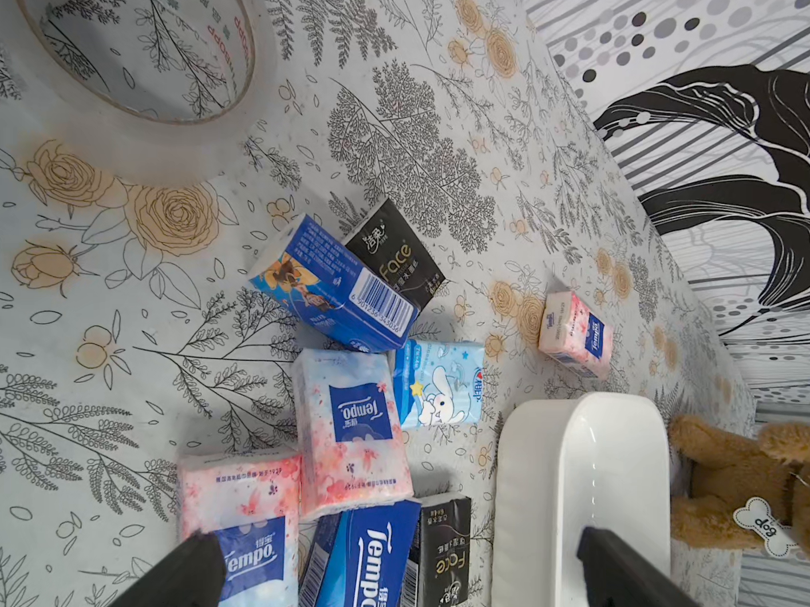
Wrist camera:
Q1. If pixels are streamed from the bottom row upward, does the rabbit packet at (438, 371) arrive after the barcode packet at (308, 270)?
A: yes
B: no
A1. B

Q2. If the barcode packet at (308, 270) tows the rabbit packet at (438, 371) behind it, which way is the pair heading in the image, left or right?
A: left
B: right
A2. A

